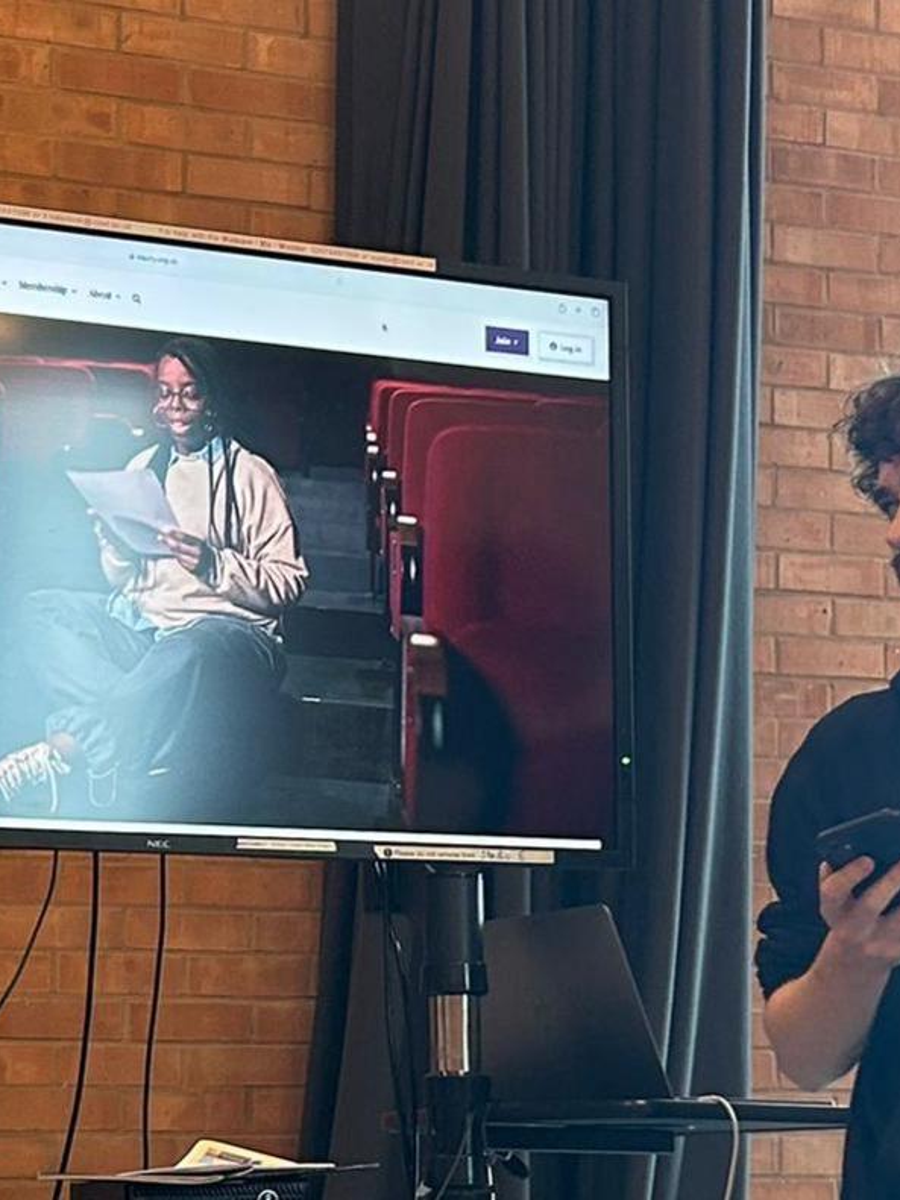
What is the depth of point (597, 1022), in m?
2.76
